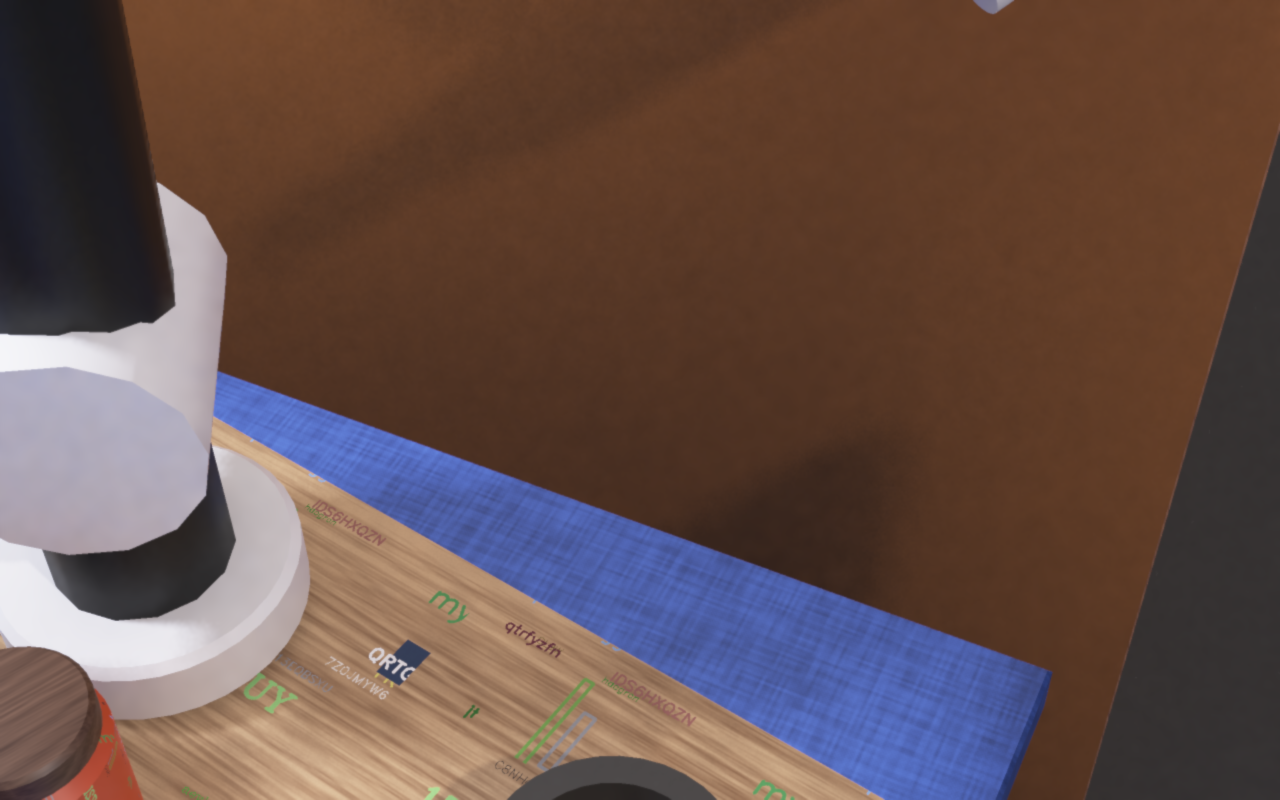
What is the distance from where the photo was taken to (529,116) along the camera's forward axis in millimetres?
1152

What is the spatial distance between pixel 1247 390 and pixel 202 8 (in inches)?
43.30

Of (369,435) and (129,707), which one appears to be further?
(369,435)

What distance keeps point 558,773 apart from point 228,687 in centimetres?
16.3

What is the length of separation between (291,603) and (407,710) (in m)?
0.069

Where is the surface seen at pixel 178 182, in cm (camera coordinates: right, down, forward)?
(-33.2, -15.6, 135.4)

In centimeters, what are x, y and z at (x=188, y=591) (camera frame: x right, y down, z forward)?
(-18.8, 8.0, 78.1)

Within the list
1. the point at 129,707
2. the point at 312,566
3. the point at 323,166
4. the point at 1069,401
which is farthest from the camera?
the point at 323,166

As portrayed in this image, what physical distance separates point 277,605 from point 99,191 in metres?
0.223

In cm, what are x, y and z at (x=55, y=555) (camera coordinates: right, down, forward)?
(-23.7, 6.3, 76.3)

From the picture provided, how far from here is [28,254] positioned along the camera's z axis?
63.6cm

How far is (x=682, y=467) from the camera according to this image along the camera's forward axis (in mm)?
1314

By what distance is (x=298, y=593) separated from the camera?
0.811 meters

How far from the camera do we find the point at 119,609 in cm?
77.5

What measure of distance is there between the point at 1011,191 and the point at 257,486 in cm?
44.6

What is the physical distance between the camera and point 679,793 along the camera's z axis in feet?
2.310

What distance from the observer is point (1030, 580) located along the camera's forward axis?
4.038ft

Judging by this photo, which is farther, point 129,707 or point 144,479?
point 129,707

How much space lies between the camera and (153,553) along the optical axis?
0.756 meters

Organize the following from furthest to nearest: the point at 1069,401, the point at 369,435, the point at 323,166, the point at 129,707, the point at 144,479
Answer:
the point at 323,166 > the point at 1069,401 > the point at 369,435 > the point at 129,707 > the point at 144,479

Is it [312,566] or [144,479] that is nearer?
[144,479]

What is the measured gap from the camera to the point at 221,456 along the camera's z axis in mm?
844

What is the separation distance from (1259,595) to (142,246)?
125.1cm
